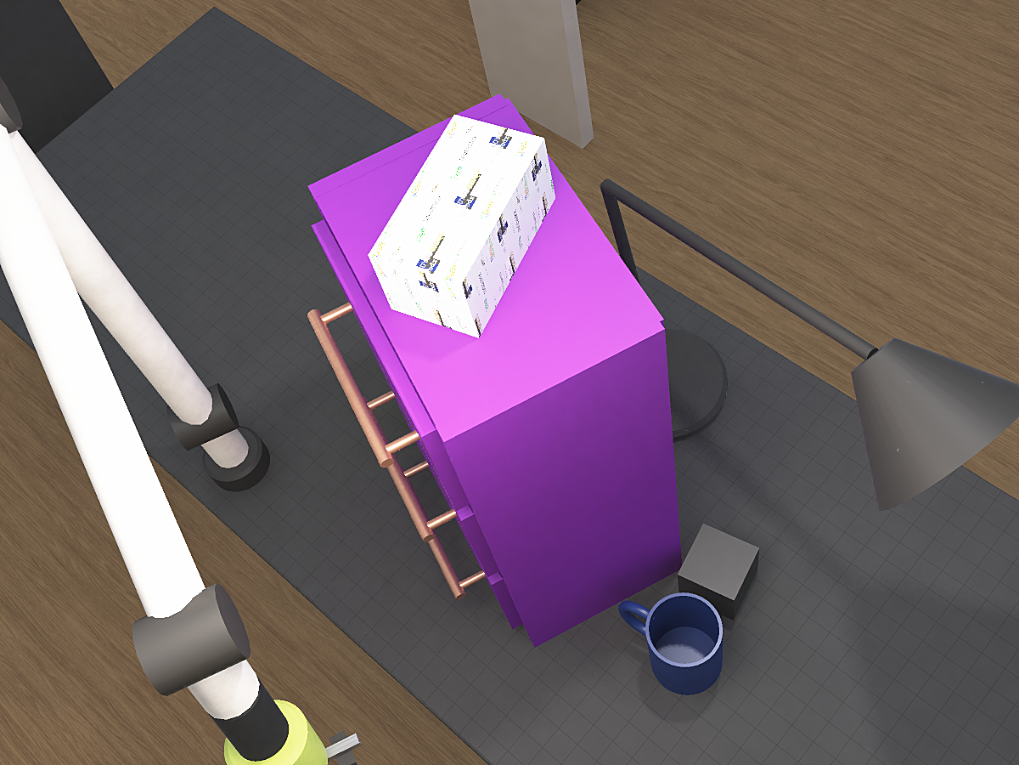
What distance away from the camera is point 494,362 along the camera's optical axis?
2.668 feet

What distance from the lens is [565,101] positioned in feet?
8.318

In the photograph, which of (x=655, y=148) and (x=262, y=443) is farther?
(x=655, y=148)

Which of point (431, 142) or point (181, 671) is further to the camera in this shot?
point (431, 142)

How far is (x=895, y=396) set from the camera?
826 mm

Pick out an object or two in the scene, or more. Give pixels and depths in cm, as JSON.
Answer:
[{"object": "box", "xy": [464, 224], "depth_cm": 79.0}]

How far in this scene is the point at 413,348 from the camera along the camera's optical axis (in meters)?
0.829

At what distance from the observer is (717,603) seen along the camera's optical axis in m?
1.143

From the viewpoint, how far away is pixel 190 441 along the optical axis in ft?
3.986

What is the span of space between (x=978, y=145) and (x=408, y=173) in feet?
6.317

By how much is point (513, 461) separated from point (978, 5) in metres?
2.292

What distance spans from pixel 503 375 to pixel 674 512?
12.87 inches

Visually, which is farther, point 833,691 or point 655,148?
point 655,148

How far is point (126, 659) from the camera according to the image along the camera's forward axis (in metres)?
2.196

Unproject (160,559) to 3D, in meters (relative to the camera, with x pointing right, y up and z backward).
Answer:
(-0.223, -0.113, -0.755)

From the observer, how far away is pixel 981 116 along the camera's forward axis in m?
2.516

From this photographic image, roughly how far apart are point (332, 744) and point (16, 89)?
1.355 metres

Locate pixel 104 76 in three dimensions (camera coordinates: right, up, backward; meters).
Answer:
(-0.675, 0.510, -1.963)
